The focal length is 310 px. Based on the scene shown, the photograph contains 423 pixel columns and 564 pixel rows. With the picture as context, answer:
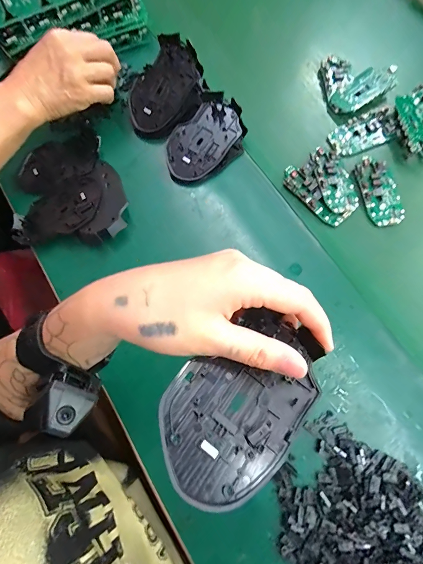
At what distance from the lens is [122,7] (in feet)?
1.416

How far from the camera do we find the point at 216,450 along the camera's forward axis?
168 millimetres

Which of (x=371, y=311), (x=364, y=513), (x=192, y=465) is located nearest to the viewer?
(x=192, y=465)

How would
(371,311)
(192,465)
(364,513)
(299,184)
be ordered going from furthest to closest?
(299,184) → (371,311) → (364,513) → (192,465)

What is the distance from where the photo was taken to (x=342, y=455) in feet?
0.994

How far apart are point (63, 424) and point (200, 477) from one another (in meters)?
0.097

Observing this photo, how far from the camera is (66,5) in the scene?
403 mm

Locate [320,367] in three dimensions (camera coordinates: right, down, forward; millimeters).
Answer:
(120, 94, 335)

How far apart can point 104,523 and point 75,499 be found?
35 mm

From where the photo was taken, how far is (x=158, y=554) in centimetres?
28.3

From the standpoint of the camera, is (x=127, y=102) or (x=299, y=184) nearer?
(x=299, y=184)

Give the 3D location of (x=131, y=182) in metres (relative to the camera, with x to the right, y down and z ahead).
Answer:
(-0.104, -0.130, 0.400)

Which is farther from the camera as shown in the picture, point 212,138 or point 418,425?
point 212,138

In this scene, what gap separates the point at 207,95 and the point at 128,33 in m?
0.184

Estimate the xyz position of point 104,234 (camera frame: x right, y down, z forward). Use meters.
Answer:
(-0.126, -0.056, 0.361)

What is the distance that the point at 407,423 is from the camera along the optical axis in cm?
31.4

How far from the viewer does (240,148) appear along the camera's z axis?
406mm

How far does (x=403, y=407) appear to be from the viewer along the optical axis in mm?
317

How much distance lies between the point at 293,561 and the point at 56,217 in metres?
0.442

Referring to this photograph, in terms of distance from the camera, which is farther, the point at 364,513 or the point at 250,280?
the point at 364,513

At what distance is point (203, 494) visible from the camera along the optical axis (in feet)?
0.509

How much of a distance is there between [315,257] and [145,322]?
258 millimetres

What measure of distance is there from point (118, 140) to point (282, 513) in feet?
1.554
